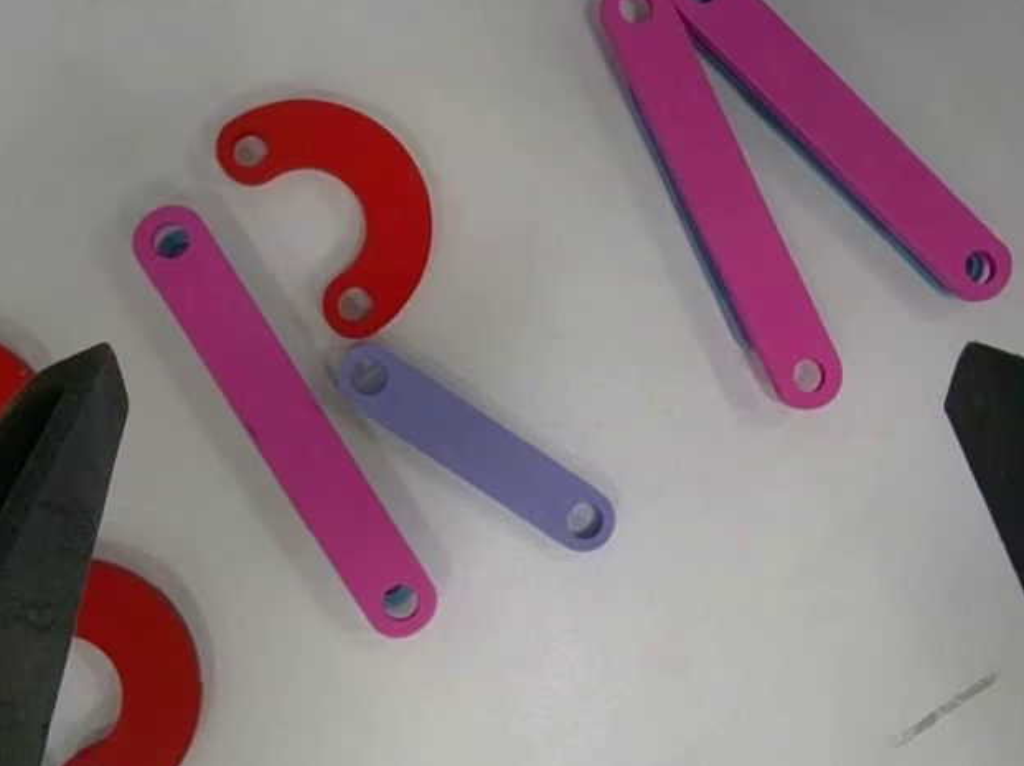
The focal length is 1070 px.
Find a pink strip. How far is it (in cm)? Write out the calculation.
Location: (183, 261)
Endpoints: (153, 213), (417, 629)
Span in the image = √((417 − 153)² + (629 − 213)²) = 493 px
Physical span ≈ 13.1 cm
Distance = focal length × physical span / span in the image = 1070 × 13.1 / 493 = 28.4 cm
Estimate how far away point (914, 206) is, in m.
0.298
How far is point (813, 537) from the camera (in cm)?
30.5
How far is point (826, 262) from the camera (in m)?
0.307
